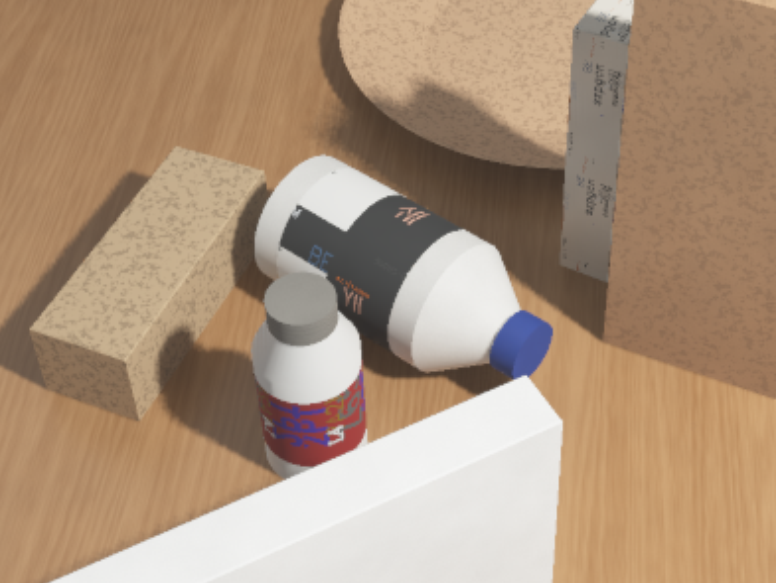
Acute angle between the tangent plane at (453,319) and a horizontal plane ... 57°
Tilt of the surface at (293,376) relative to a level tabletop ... 62°
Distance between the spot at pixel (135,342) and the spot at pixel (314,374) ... 10 centimetres
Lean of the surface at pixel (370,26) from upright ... 69°
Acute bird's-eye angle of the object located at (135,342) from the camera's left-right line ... 66°
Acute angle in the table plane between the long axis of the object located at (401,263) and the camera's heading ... 47°
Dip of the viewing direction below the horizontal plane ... 47°
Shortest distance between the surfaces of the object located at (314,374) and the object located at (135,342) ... 6 centimetres
